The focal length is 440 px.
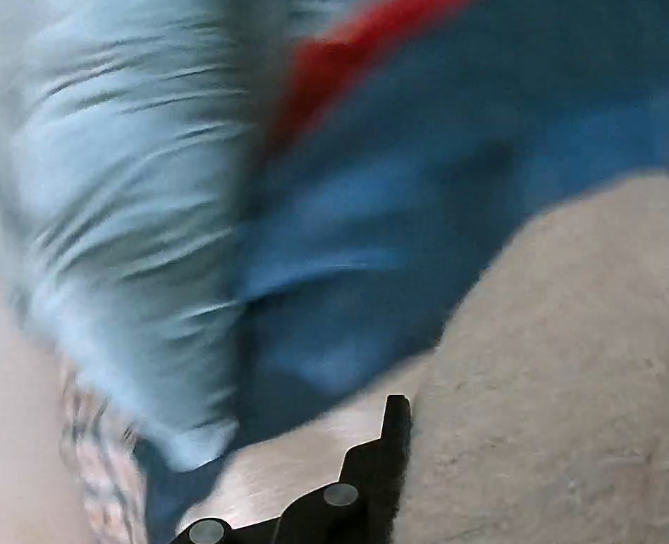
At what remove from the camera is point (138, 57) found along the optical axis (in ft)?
0.502

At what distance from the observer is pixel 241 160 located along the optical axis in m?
0.169

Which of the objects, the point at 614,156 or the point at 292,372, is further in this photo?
the point at 292,372

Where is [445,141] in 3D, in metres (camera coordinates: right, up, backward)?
(0.038, 0.047, -0.145)

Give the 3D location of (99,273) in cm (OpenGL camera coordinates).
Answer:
(-10.0, 0.1, -16.4)

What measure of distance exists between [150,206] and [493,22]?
0.497 ft

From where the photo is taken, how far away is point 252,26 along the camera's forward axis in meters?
0.167

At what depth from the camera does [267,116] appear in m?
0.175

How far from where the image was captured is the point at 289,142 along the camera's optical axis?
0.180 metres

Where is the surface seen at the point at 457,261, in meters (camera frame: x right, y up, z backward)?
(0.040, 0.004, -0.138)

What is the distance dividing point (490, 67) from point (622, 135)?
54mm

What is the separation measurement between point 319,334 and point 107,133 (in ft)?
0.405

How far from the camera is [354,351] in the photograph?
0.507ft

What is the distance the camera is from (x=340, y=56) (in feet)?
0.592

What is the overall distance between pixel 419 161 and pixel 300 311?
0.241 ft

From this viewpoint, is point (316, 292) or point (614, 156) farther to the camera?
point (316, 292)

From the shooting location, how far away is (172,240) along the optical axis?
0.545 ft

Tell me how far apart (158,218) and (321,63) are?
9.8cm

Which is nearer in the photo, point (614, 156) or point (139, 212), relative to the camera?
point (614, 156)

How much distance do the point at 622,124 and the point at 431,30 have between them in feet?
0.281

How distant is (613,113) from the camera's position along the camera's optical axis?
0.112m
